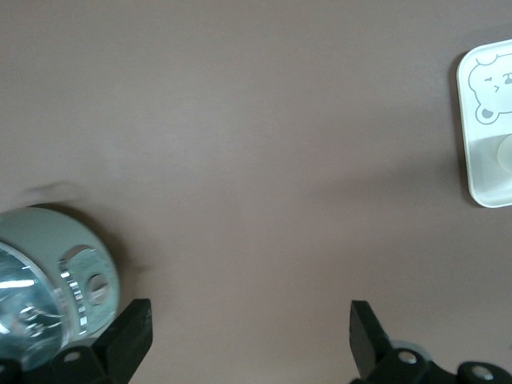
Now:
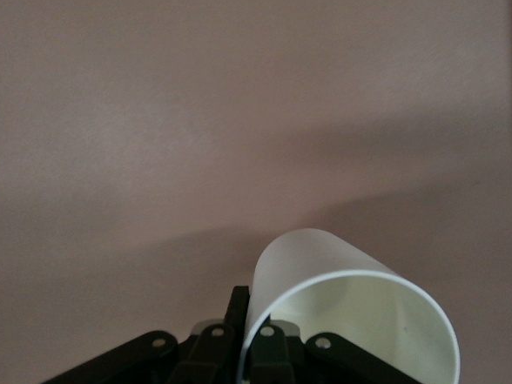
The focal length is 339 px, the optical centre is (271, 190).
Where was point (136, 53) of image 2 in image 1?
[253, 143]
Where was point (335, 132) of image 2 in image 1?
[355, 179]
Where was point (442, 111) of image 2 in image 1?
[414, 167]
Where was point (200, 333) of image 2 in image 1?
on the gripper
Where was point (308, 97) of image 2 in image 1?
[341, 162]
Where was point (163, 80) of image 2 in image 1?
[266, 156]
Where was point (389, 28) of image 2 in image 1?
[383, 125]
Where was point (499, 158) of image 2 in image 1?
[448, 191]
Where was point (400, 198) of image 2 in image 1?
[392, 213]
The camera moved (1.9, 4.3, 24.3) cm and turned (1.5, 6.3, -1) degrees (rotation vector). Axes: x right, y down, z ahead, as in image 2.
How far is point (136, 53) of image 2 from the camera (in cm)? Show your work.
In image 1: (253, 143)
Lens distortion: small
With the camera's turn undone = (253, 143) rotated by (-1.5, -6.3, 1) degrees = (216, 151)
Shift in y = 151 − 53 = 98 px
Pixels from centre = 151 − 190 = -39 px
Depth = (focal length × move down − pixels from centre × move ahead) / shift = (339 × 4.3 − (-39) × 24.3) / 98 = (1457.7 − (-947.7)) / 98 = 2405.4 / 98 = 24.5 cm
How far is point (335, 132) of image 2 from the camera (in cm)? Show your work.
In image 1: (355, 179)
Lens distortion: small
With the camera's turn undone = (355, 179) rotated by (-1.5, -6.3, 1) degrees = (316, 189)
Shift in y = 189 − 132 = 57 px
Pixels from centre = 189 − 190 = -1 px
Depth = (focal length × move down − pixels from centre × move ahead) / shift = (339 × 4.3 − (-1) × 24.3) / 57 = (1457.7 − (-24.3)) / 57 = 1482 / 57 = 26.0 cm
